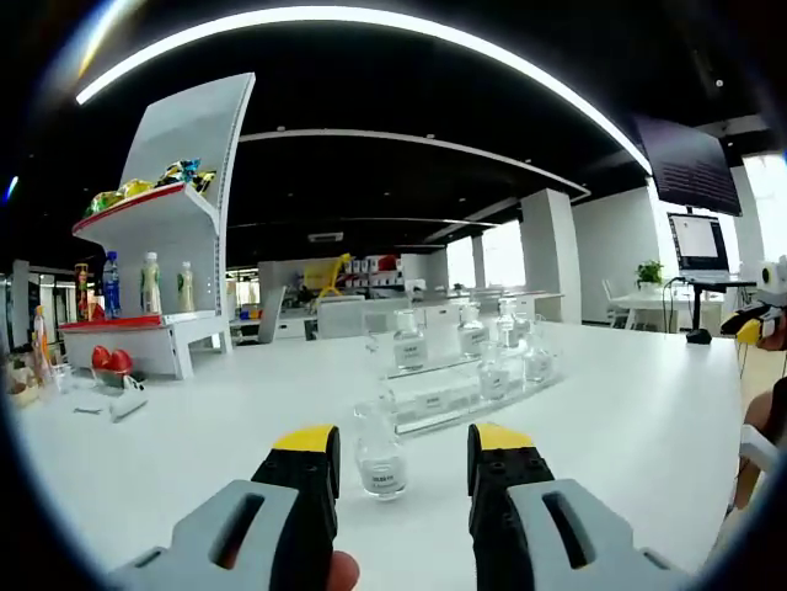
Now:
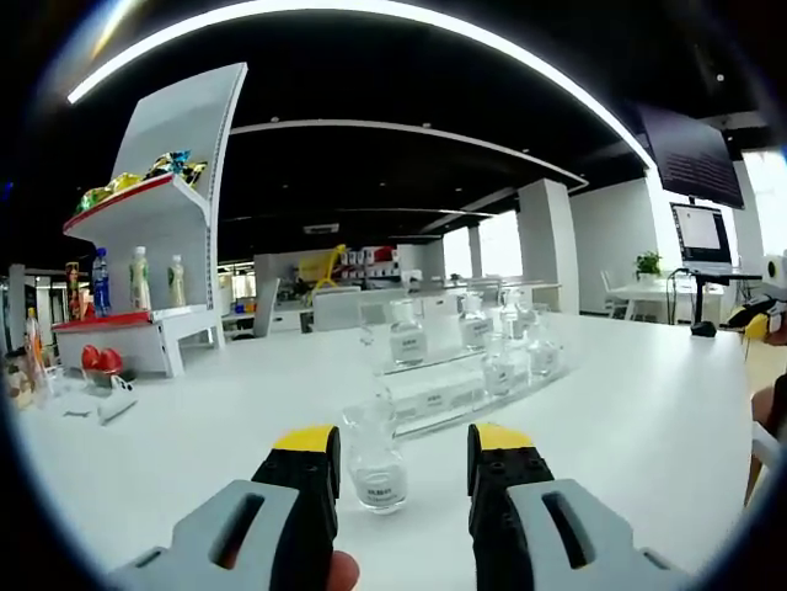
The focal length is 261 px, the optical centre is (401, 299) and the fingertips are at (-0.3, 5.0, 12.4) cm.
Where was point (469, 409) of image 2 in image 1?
[465, 411]
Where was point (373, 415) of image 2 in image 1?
[379, 411]
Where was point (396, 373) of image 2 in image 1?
[398, 377]
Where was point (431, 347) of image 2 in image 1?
[431, 354]
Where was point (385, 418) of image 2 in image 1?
[389, 412]
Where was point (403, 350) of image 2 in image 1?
[406, 356]
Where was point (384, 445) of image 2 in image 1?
[387, 437]
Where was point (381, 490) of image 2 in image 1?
[384, 477]
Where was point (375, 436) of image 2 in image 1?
[380, 429]
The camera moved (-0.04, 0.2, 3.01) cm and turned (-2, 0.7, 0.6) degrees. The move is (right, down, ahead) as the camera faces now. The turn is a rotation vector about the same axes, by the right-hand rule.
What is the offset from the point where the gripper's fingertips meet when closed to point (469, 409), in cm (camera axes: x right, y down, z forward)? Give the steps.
Same point in image 1: (465, 411)
Lens distortion: too large to triangulate
Depth ~ 30.6 cm
Right of the camera ~ 8.7 cm
Down from the camera ~ 14.2 cm
From the fingertips = (right, down, depth) - fingertips = (8.7, 14.2, 30.6) - (-0.3, 5.0, 12.4) = (9.0, 9.2, 18.2) cm
If I closed now, would that point be between the fingertips? no
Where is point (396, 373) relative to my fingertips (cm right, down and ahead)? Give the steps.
Same point in image 1: (398, 377)
Lens distortion: small
Without the rotation = (398, 377) rotated by (2, -0.7, -0.6) degrees = (396, 367)
Parallax in y = 367 - 373 = -6 px, too small to triangulate
Depth ~ 31.6 cm
Right of the camera ~ -0.6 cm
Down from the camera ~ 9.3 cm
From the fingertips = (right, down, depth) - fingertips = (-0.6, 9.3, 31.6) - (-0.3, 5.0, 12.4) = (-0.3, 4.3, 19.2) cm
If I closed now, would that point be between the fingertips? no
